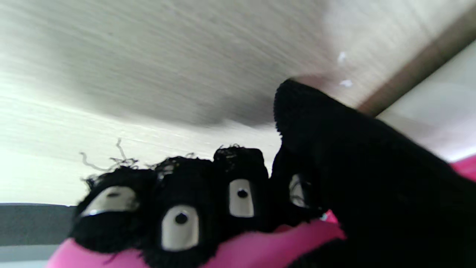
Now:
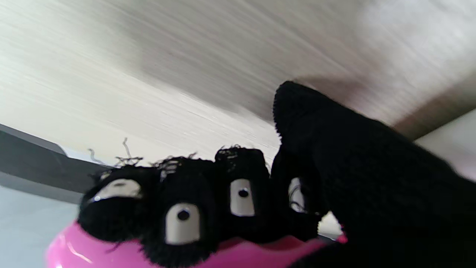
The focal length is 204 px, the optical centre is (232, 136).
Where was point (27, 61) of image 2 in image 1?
out of view
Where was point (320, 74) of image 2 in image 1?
moved
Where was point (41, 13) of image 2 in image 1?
out of view
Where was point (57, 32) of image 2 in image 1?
out of view
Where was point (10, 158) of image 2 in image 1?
out of view
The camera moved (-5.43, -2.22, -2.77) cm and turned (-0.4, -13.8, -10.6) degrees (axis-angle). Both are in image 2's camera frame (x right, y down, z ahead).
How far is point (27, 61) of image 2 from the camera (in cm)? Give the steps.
Same point in image 1: out of view, so can't triangulate
Depth ≈ 12.3 cm
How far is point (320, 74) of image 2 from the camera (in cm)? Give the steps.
Same point in image 1: it moved, so can't triangulate
Depth ≈ 8.3 cm
